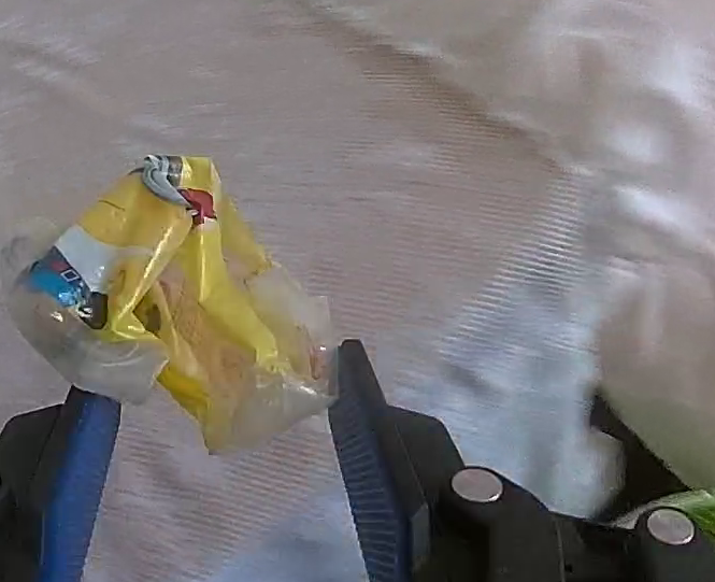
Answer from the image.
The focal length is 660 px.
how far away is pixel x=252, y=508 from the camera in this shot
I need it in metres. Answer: 0.212 m
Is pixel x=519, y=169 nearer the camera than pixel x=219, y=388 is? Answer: no
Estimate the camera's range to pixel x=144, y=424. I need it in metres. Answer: 0.229 m
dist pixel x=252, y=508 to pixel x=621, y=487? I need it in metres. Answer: 0.515 m
